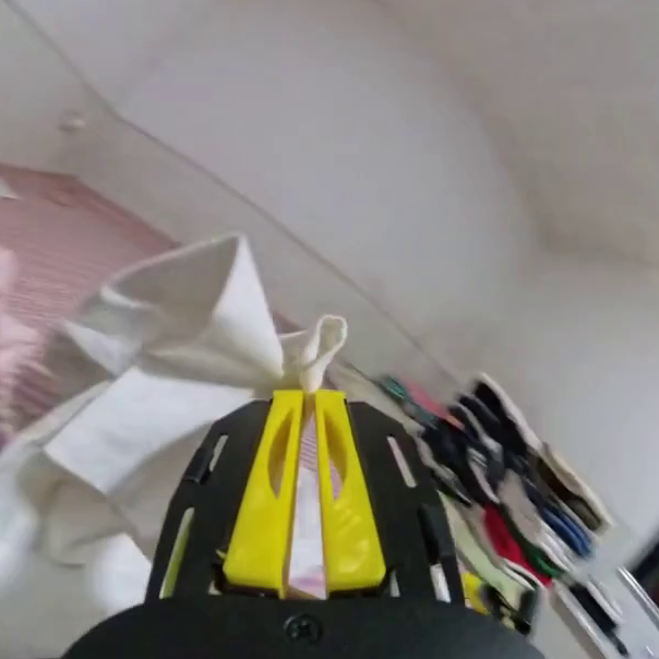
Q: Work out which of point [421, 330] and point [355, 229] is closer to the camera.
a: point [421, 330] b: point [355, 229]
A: b
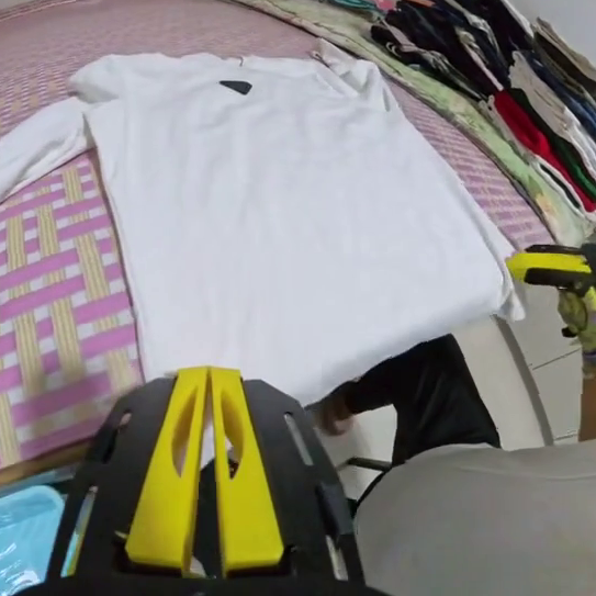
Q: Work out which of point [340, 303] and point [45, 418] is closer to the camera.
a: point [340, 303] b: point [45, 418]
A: b
